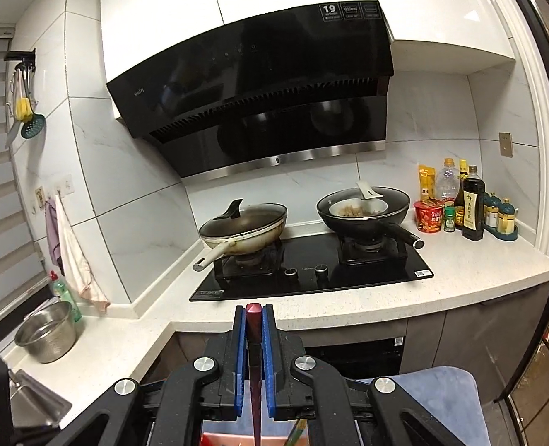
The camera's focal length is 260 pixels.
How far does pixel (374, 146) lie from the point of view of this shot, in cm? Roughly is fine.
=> 94
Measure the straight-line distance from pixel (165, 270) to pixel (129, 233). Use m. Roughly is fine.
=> 0.23
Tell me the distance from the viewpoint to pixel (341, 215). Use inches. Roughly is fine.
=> 35
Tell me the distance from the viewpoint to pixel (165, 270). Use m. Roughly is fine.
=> 0.92
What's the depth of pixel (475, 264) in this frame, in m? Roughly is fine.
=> 0.61
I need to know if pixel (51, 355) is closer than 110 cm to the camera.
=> yes
